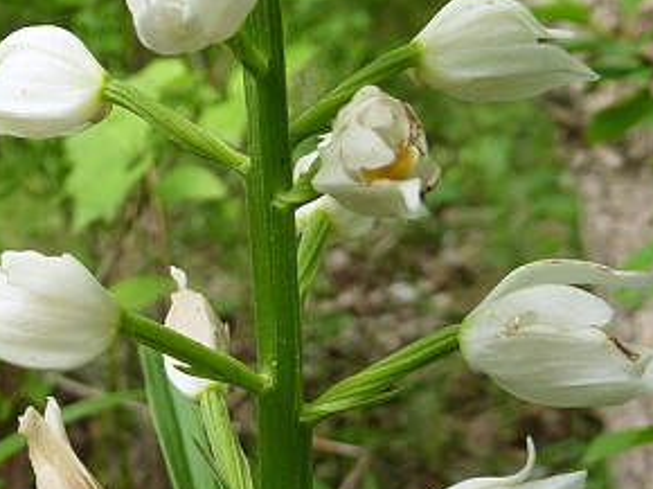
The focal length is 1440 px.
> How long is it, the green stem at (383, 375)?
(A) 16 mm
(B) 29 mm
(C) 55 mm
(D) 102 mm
A
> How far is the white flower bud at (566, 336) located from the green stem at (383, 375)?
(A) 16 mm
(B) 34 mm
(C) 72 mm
A
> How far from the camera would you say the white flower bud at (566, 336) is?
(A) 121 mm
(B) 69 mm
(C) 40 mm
A
